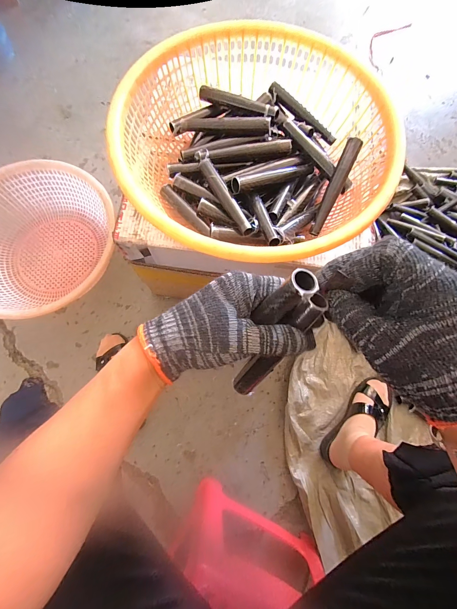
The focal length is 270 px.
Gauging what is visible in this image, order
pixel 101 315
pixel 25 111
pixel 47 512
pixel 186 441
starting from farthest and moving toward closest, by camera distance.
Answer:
pixel 25 111 > pixel 101 315 > pixel 186 441 > pixel 47 512

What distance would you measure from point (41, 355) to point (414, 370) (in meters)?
0.810

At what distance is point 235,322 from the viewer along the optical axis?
0.201 m

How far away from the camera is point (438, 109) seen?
3.025 feet

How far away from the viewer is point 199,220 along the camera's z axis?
427 millimetres

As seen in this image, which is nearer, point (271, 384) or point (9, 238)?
point (271, 384)

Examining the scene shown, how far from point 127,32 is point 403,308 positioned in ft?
4.575

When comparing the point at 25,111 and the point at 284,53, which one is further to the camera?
the point at 25,111

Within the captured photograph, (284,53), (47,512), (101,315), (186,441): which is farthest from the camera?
(101,315)

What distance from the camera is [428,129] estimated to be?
90.0cm

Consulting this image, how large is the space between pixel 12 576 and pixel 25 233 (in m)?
0.861

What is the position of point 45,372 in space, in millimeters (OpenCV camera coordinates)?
(-465, 174, 689)

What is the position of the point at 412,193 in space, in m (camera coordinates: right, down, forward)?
(0.550, -0.331, 0.810)

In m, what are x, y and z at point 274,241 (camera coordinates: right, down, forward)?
(0.062, -0.085, 0.366)

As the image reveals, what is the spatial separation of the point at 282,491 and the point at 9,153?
4.129 ft

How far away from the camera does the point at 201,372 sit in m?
0.697

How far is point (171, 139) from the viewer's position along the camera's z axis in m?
0.489

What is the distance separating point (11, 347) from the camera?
27.56 inches

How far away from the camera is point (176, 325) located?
202mm

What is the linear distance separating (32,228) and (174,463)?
753 millimetres

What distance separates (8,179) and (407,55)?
4.475 feet

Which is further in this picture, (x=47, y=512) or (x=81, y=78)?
(x=81, y=78)

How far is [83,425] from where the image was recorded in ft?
0.611
